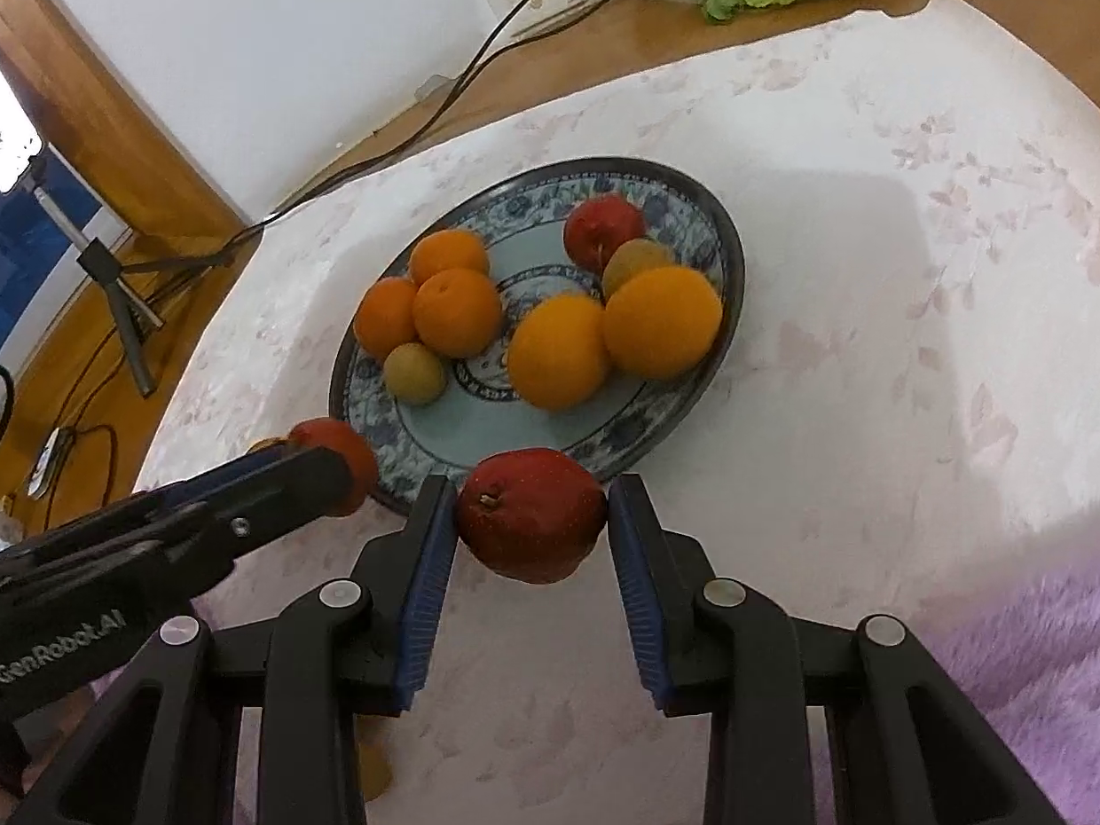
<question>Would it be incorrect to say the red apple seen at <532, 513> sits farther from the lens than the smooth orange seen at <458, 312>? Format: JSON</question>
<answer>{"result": "yes"}</answer>
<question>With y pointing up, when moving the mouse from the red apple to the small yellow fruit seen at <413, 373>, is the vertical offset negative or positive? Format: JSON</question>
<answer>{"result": "positive"}</answer>
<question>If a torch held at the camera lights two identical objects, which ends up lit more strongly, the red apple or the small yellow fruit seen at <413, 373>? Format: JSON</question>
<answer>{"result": "the red apple"}</answer>
